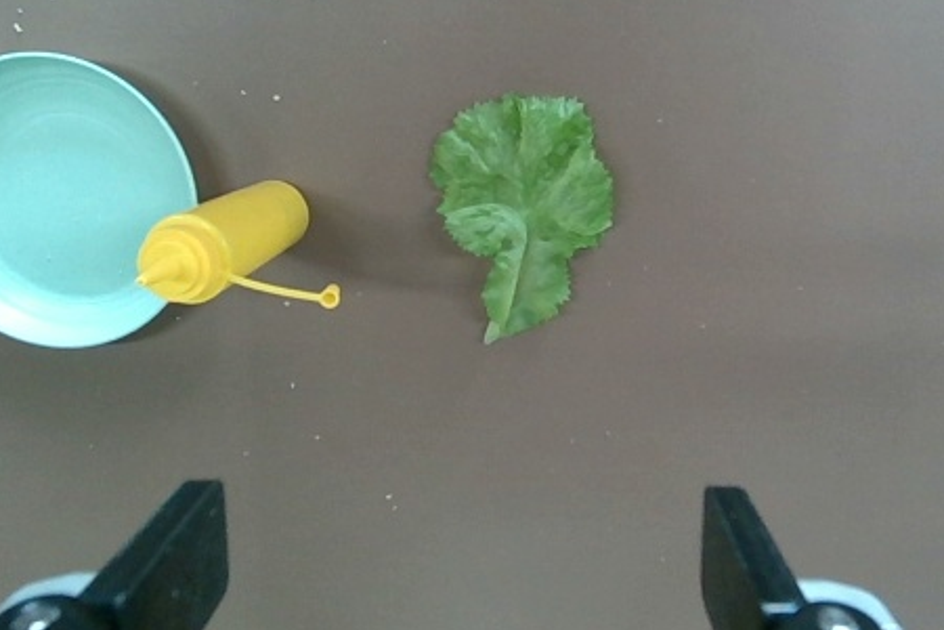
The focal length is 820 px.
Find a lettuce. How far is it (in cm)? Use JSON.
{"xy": [523, 179], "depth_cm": 53.6}
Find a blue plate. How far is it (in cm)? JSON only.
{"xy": [43, 164], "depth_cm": 54.9}
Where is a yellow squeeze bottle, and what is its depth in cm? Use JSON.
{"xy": [206, 248], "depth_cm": 40.8}
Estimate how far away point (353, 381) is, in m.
0.58
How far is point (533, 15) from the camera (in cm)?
52.7
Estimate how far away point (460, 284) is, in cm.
56.1
